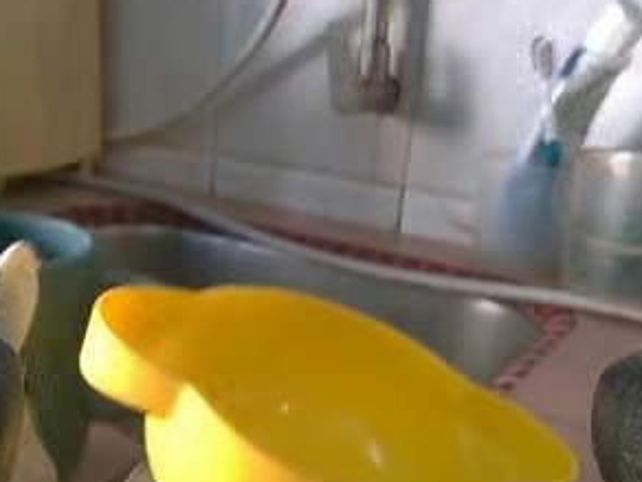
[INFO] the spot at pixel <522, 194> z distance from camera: 24.0 inches
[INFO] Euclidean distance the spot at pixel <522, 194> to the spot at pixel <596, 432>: 20.4 inches
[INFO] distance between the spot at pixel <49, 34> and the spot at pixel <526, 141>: 15.9 inches
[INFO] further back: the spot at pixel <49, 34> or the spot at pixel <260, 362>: the spot at pixel <49, 34>
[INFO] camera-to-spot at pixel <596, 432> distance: 4.1 inches
